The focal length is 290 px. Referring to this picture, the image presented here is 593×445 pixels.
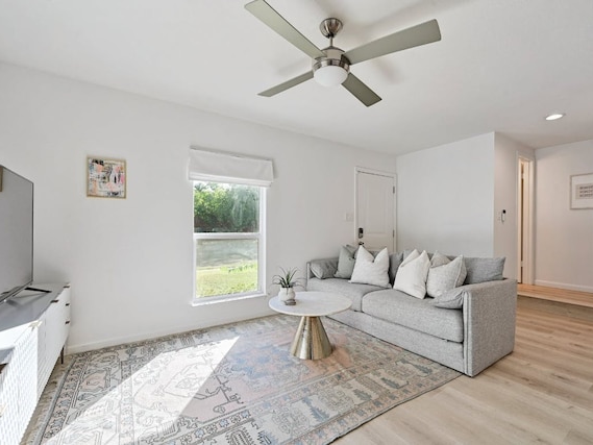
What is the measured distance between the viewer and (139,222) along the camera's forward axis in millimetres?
2848

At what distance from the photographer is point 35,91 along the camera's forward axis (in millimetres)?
2444

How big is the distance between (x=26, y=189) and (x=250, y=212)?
80.6 inches

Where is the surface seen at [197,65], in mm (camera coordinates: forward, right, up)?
(2296, -766, 1223)

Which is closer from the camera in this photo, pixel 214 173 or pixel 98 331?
pixel 98 331

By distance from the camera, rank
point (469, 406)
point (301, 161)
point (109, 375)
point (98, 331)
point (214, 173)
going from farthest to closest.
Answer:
1. point (301, 161)
2. point (214, 173)
3. point (98, 331)
4. point (109, 375)
5. point (469, 406)

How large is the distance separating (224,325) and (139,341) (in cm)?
83

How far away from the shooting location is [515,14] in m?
1.66

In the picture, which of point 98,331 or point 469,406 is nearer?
point 469,406

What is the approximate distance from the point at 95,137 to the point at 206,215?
1.22 metres

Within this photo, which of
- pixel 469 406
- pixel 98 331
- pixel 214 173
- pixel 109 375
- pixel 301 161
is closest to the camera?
pixel 469 406

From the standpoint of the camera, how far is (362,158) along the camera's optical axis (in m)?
4.62

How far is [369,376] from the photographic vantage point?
7.09 feet

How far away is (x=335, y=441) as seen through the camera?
1540mm

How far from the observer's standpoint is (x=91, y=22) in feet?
6.03

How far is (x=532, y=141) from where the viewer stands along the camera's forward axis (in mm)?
4178

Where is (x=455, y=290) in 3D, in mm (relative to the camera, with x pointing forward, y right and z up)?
(2287, 1269, -538)

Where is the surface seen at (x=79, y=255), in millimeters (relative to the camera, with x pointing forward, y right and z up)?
(2591, -1876, -290)

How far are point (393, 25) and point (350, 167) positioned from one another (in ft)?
8.90

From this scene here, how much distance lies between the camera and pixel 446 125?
3553mm

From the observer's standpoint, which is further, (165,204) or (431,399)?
(165,204)

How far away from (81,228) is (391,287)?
310 centimetres

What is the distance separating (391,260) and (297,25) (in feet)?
8.75
